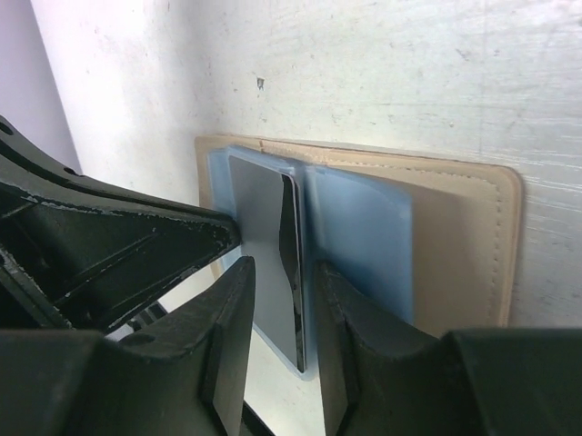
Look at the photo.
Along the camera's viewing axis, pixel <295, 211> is 14.7 centimetres out.
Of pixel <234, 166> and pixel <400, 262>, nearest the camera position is pixel <400, 262>.
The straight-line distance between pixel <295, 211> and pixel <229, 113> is 6.4 centimetres.
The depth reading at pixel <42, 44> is 57.0 centimetres.
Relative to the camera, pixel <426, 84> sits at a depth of 9.7 centimetres.
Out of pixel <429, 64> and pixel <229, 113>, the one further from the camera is pixel <229, 113>.
